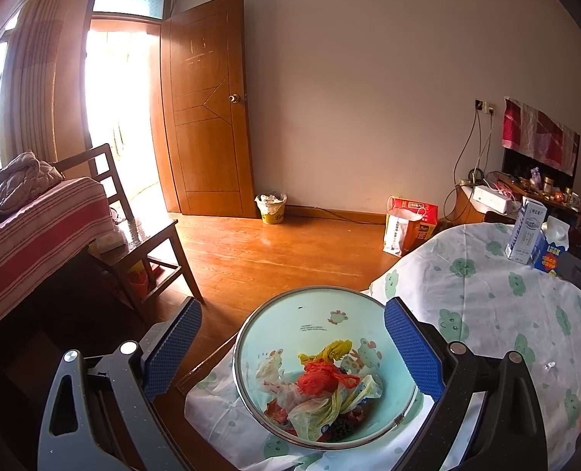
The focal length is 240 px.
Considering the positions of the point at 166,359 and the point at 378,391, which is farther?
the point at 378,391

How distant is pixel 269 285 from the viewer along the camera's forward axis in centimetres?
123.2

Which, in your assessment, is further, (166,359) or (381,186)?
(381,186)

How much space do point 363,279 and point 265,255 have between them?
619 mm

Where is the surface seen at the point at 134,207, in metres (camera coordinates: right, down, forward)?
(-1.953, -0.348, 2.483)

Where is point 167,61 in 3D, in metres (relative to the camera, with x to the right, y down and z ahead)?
(-1.036, -1.453, 1.376)

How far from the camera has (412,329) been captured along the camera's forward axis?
83mm

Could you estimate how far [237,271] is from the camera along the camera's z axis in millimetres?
1345

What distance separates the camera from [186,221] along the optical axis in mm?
1976

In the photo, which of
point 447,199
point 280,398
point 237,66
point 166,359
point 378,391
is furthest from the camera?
point 447,199

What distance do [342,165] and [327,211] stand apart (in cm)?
38.5

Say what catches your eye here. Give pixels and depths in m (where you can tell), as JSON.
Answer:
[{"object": "pale green bin", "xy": [253, 327], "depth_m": 0.273}, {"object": "table", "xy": [484, 289], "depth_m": 0.269}, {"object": "white milk carton", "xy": [526, 228]}, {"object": "yellow wastebasket", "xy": [271, 209], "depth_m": 1.757}, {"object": "blue carton", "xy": [551, 251]}]

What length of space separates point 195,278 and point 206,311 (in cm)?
29.4

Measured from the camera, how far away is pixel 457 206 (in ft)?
4.734

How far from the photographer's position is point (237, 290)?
3.956 ft

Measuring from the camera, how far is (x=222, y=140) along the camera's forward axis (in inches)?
64.72

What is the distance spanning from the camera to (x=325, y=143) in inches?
62.35

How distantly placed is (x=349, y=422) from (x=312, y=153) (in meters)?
1.646
